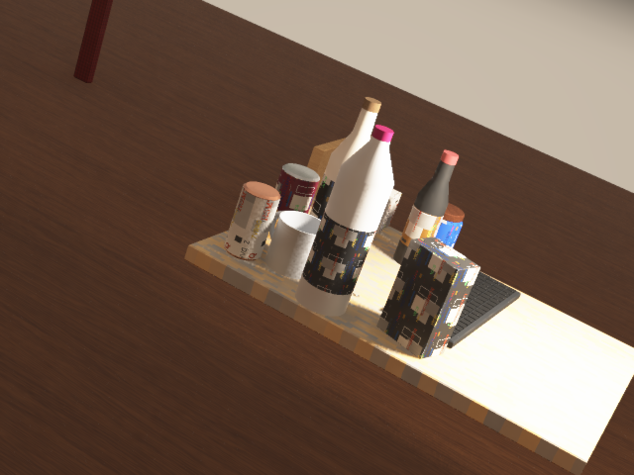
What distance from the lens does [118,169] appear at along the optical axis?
376.4 cm

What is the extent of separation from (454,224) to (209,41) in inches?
171.81

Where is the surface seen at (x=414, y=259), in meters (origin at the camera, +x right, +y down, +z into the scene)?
(0.153, 0.035, 1.604)

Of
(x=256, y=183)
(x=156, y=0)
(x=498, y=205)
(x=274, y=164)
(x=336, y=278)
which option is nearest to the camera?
(x=336, y=278)

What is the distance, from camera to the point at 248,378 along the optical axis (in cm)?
272.3

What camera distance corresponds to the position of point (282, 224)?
171.3cm

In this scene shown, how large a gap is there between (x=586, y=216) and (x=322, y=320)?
3.908 meters

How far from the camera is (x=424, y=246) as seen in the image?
159.3 centimetres

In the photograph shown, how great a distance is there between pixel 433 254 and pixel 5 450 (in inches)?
42.85

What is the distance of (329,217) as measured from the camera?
62.89 inches

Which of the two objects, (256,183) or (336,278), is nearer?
(336,278)

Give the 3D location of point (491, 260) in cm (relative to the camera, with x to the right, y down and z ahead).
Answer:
(71.6, 9.5, 418.9)

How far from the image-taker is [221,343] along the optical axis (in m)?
2.844

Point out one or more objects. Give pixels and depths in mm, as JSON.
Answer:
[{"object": "mug", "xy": [291, 242], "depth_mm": 1706}]

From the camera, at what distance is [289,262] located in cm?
171.8

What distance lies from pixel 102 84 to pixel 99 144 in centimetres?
78.9

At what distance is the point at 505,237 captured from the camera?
14.865ft

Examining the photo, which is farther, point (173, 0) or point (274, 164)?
point (173, 0)
